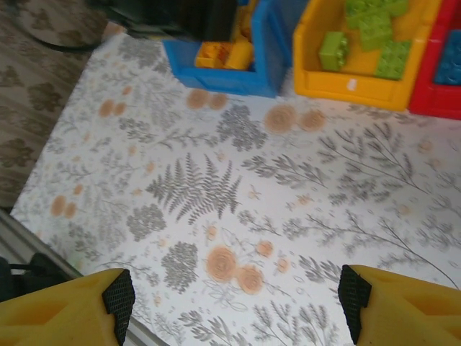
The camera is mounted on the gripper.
Query: If the gripper drifted off the green brick at pixel (333, 52) and ended up over the blue brick at pixel (449, 71), which way did it drift, right or left?
Result: right
Query: Suppose a light puff of air blows the green brick at pixel (333, 52) slightly toward the camera's right. Do the green brick at pixel (333, 52) and the blue brick at pixel (449, 71) end up closer together or further apart?
Result: closer together
